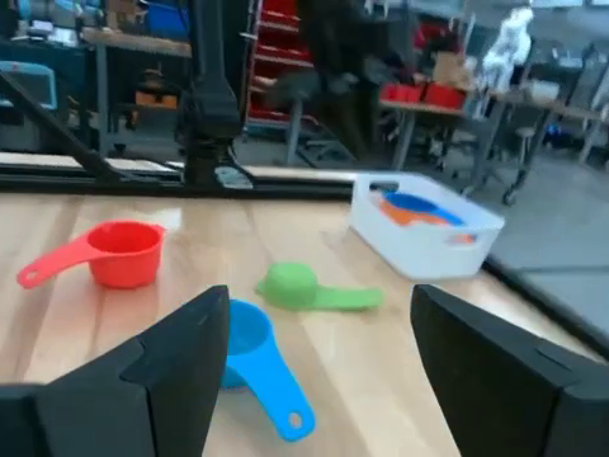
Q: If each object's y is its pixel distance from the top edge of the image, which is nearer zero, the red cup near (123, 273) or the light blue measuring cup near (256, 368)?
A: the red cup
Q: Suppose you trimmed away the left half of the picture. Would most of the red cup near (123, 273) remain?
A: no
Q: To look directly at the red cup near (123, 273), should a person facing the camera head-on turn right or left?
A: right
Q: If the camera pans right, does the white basket near (418, 246) leave the frame earlier or later than whatever is at the centre right now?
A: later
